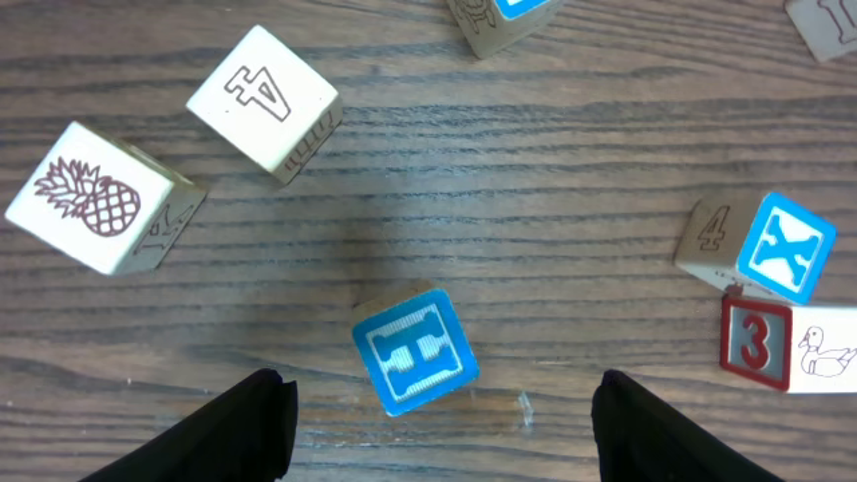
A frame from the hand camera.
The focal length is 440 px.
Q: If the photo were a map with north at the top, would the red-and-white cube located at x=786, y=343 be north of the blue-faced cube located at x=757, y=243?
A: no
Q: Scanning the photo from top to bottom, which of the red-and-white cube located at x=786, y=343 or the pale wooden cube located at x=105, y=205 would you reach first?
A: the pale wooden cube
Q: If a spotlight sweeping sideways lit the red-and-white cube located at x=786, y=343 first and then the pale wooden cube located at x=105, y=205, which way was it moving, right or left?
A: left
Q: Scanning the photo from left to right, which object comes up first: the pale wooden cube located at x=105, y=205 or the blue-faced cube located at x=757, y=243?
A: the pale wooden cube
